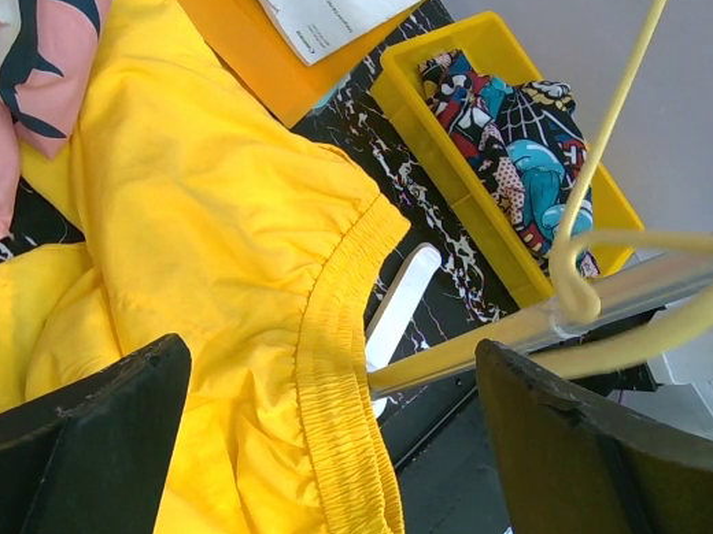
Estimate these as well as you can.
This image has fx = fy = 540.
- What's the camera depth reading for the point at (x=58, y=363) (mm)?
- Roughly 339mm.
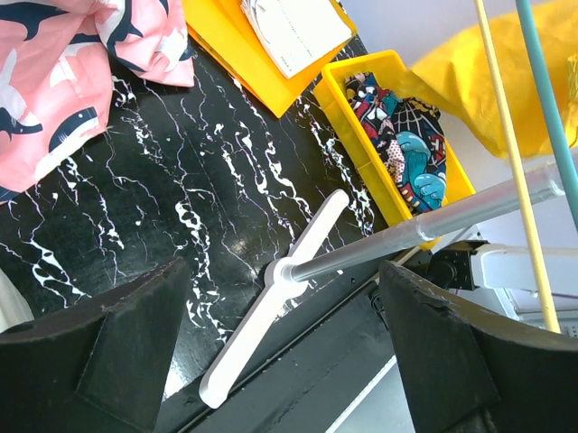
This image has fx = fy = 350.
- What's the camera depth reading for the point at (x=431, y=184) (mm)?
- Roughly 602mm.
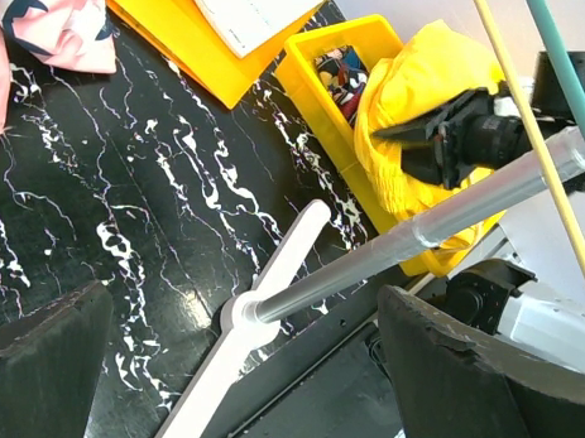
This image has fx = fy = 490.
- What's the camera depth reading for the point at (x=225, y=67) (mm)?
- Roughly 640mm.
